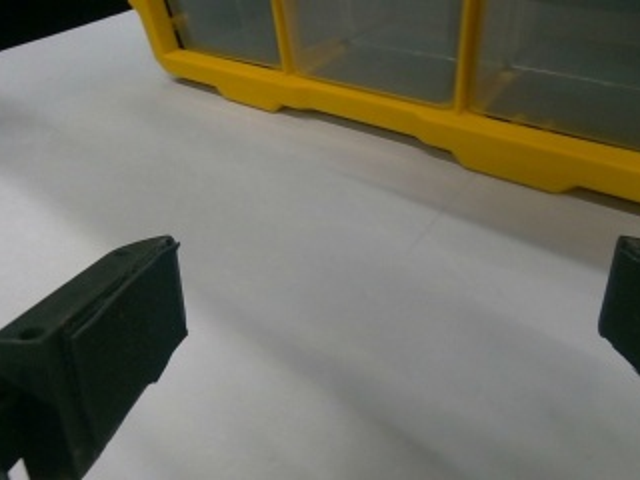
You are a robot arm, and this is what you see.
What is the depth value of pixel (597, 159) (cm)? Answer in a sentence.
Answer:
Its depth is about 18.2 cm.
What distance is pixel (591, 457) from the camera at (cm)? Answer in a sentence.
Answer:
It's roughly 11.9 cm from the lens.
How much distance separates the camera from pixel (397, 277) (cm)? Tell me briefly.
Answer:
Approximately 18.0 cm.
